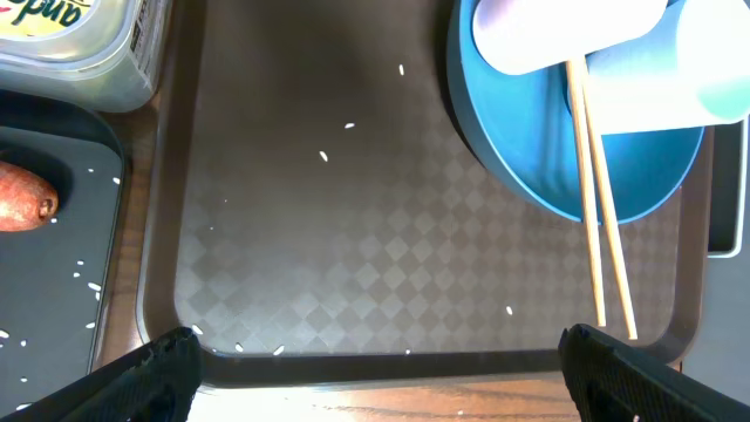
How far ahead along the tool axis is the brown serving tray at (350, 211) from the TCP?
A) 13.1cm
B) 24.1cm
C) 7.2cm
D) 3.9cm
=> A
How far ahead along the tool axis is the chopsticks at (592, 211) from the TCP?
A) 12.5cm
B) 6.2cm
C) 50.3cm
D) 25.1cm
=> A
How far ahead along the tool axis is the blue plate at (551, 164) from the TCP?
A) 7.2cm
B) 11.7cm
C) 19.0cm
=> C
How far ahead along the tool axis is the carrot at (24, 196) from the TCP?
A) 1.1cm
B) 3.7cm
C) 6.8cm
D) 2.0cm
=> C
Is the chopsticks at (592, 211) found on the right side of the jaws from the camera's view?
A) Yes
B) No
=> A
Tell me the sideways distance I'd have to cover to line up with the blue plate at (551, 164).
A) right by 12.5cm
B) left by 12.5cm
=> A
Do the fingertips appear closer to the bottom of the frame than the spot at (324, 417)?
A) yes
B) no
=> B
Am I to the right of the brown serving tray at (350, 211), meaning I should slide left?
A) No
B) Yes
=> B
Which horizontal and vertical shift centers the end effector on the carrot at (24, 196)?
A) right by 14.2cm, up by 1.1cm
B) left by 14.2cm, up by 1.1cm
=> B
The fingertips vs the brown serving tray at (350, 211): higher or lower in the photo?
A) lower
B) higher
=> A
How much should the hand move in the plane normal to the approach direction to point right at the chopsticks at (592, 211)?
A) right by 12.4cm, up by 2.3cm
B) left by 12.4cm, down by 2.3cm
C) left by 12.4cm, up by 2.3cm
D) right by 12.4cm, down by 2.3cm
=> D
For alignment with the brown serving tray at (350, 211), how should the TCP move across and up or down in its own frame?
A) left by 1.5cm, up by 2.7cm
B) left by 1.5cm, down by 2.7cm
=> B
